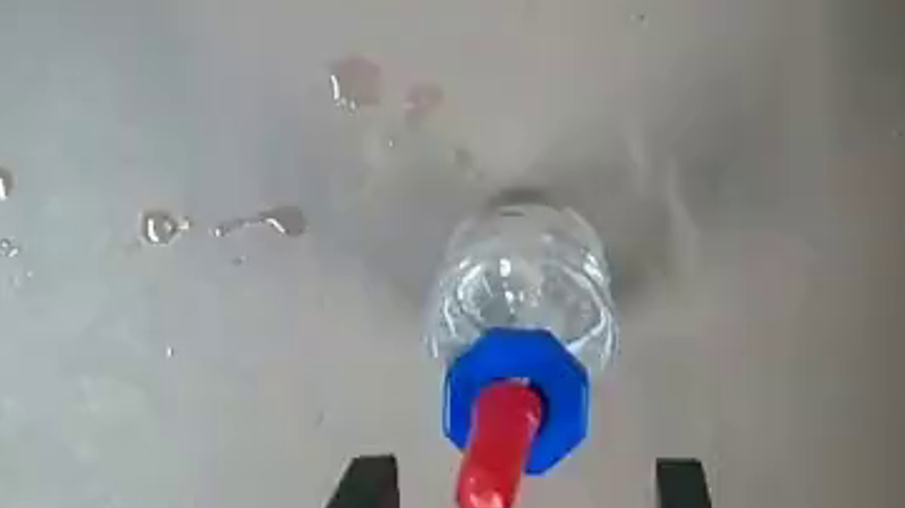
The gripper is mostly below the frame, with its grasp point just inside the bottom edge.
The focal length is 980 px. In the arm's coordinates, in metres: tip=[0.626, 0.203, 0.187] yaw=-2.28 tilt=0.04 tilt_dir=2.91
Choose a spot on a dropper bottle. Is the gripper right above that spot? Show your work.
Dropper bottle: at (526, 308)
Going straight down, the gripper lands at: (543, 338)
Offset right in the picture ≈ -0.005 m
Offset up in the picture ≈ 0.001 m
Picture right, in the arm's axes = (cos(yaw), sin(yaw)) = (cos(-2.28), sin(-2.28)) = (-0.651, -0.759)
Picture up, in the arm's axes = (-sin(yaw), cos(yaw)) = (0.759, -0.651)
Move = offset right * picture right + offset up * picture up = -0.005 * (-0.651, -0.759) + 0.001 * (0.759, -0.651) = (0.004, 0.003) m
Target = tip + move = (0.626, 0.203) + (0.004, 0.003) = (0.630, 0.206) m
Distance to move = sqrt(0.004^2 + 0.003^2) = 0.005 m
Lined up (within 0.02 m)? 0.005 < 0.02, so yes
